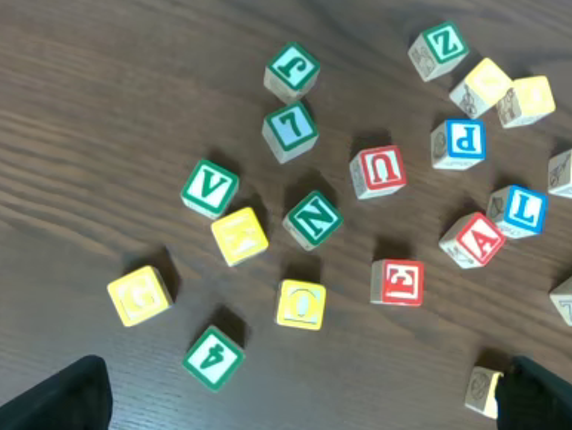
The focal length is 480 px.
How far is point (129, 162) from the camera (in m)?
0.35
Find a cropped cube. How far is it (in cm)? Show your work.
Position in the image: (482, 88)
Edges: (466, 75), (496, 104)
Apparent size = √((496 - 466)² + (104 - 75)²) = 42 px
Actual size ≈ 3.2 cm
Distance from the camera = focal length × actual size / apparent size = 480 × 3.2 / 42 = 36.6 cm
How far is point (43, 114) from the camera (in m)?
0.35
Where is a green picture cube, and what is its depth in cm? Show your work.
Position in the image: (314, 220)
Edges: (295, 239), (330, 203)
Apparent size = √((330 - 295)² + (239 - 203)²) = 50 px
Actual size ≈ 3.5 cm
Distance from the camera = focal length × actual size / apparent size = 480 × 3.5 / 50 = 33.6 cm
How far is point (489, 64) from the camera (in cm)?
37.2
